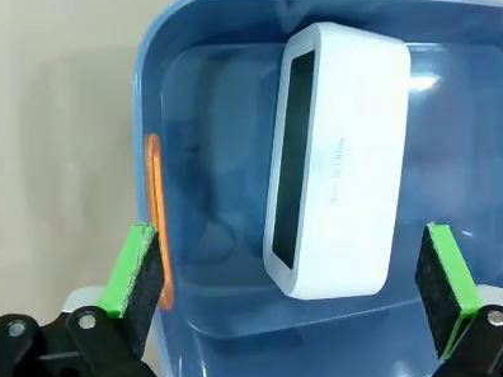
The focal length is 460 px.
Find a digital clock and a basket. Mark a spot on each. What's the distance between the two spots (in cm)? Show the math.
Digital clock: at (334, 160), depth: about 20.4 cm
Basket: at (371, 8), depth: about 21.6 cm
Gap across the image: about 7.5 cm
Depth gap = 21.6 - 20.4 = 1.2 cm
Distance = sqrt(gap across the image^2 + depth gap^2) = sqrt(7.5^2 + 1.2^2) = 7.6 cm
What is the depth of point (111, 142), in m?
0.261
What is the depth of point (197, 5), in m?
0.185
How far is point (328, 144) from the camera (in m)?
0.203
